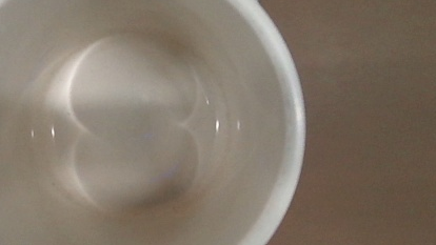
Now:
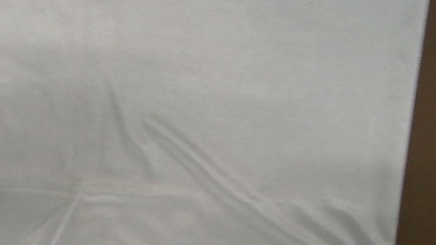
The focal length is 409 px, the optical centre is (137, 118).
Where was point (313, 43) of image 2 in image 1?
out of view
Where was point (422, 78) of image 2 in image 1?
out of view
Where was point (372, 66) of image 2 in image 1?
out of view
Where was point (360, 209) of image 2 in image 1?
out of view
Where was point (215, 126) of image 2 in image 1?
out of view
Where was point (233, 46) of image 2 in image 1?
out of view
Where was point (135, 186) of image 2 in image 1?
out of view
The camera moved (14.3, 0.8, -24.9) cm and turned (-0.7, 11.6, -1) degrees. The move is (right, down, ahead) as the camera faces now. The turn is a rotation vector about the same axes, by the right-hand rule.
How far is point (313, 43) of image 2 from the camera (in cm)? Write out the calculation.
Same point in image 1: out of view, so can't triangulate
Estimated depth ≈ 45.7 cm
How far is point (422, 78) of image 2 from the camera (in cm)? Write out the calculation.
Same point in image 1: out of view, so can't triangulate
Estimated depth ≈ 46.6 cm
